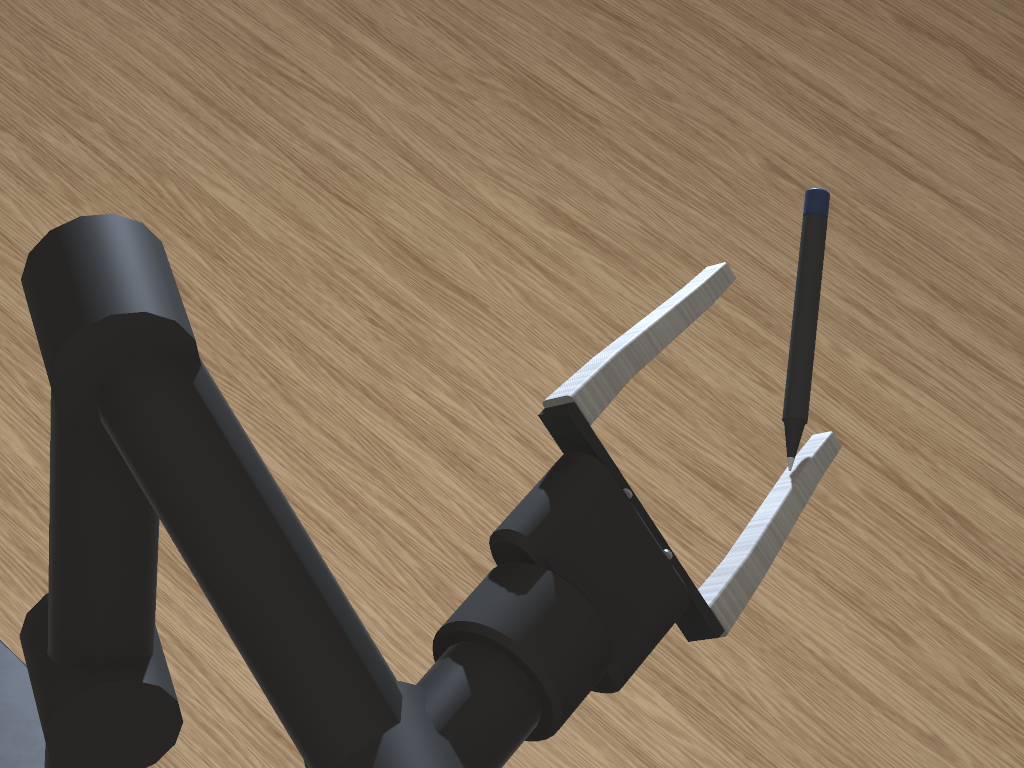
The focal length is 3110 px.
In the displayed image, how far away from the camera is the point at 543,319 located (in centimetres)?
347.0

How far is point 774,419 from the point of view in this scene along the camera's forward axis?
338.0 cm

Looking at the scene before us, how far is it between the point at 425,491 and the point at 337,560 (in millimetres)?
147

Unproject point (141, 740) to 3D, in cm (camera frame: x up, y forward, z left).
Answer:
(-16.4, 143.2, 17.1)

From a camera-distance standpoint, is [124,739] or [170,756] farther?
[170,756]

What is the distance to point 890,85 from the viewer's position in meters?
3.946

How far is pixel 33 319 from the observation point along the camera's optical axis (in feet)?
4.300

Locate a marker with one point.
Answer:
(805, 318)

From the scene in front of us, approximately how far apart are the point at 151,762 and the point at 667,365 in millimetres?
2027

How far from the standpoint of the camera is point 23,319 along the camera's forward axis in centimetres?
335.6

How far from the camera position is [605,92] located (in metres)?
3.851

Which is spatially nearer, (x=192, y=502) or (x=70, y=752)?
(x=192, y=502)

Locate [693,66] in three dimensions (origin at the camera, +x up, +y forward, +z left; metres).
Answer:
(0.401, 3.924, -0.229)

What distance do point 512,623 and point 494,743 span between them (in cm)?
5.1

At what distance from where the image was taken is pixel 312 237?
11.609 feet

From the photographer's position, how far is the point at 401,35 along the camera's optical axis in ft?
12.785

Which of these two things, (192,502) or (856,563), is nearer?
(192,502)

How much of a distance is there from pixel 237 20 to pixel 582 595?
2.660m
